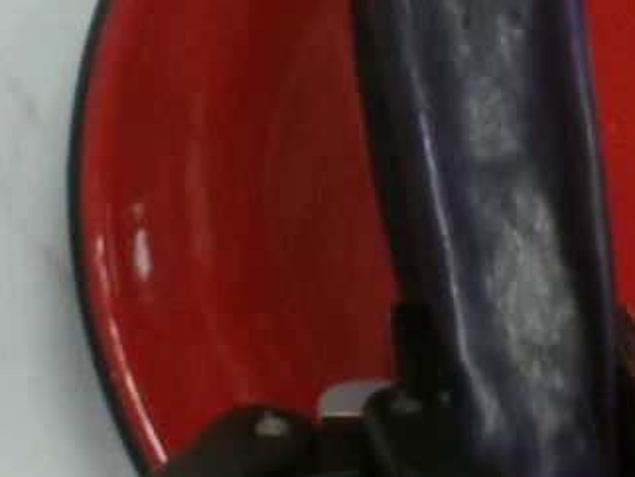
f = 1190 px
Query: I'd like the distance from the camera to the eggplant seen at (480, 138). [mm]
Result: Approx. 160 millimeters.
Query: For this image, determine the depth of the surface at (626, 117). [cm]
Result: Approx. 26.9 centimeters.
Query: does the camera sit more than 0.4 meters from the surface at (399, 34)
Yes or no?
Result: No.
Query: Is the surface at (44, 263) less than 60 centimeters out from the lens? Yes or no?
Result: Yes.
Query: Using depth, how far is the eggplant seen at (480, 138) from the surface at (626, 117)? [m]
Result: Approx. 0.120 meters.
